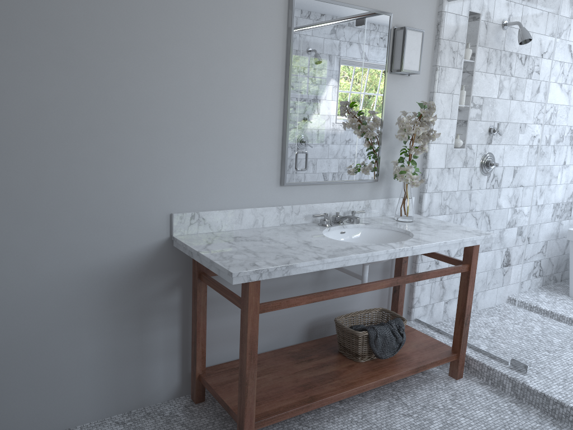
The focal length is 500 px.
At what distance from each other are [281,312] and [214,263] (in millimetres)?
965

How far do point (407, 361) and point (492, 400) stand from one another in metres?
0.50

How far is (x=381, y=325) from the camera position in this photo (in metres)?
2.73

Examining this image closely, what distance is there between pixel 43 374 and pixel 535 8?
6.70m

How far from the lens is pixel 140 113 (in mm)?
2204

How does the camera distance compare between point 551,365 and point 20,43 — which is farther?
point 551,365

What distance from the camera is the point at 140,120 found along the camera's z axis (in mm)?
2210

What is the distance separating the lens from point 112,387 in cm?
238

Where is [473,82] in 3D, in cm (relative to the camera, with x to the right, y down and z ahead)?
(229, -162, 608)

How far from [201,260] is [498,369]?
1857mm

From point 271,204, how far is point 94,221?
0.91 metres

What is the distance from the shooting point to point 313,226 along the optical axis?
2741 mm

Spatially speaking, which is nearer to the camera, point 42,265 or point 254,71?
point 42,265

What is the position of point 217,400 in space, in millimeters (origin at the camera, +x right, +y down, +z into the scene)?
(-324, 873, 2343)

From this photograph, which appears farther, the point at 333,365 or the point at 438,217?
the point at 438,217

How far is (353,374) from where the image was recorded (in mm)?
2586

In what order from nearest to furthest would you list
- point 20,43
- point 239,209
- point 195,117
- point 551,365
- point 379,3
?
point 20,43
point 195,117
point 239,209
point 379,3
point 551,365

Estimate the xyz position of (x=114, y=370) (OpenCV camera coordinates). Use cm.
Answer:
(-82, 74, 237)

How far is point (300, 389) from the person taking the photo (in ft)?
7.93

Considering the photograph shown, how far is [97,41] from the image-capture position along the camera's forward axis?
2.05m

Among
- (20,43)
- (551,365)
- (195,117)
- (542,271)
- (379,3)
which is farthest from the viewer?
(542,271)

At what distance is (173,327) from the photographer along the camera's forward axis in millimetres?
2493

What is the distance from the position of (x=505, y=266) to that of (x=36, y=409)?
4834 mm
